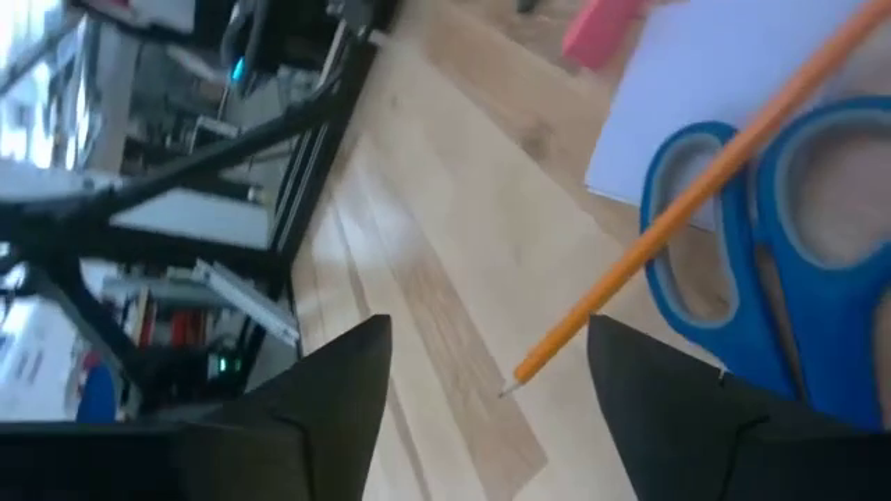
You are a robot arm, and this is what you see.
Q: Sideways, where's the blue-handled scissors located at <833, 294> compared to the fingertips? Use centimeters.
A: Right: 8.7 cm
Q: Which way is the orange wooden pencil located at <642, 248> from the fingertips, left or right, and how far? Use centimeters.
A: Right: 5.3 cm
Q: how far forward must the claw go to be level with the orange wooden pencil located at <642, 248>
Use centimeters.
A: 4.2 cm
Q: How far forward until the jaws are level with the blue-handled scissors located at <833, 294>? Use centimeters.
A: 0.6 cm
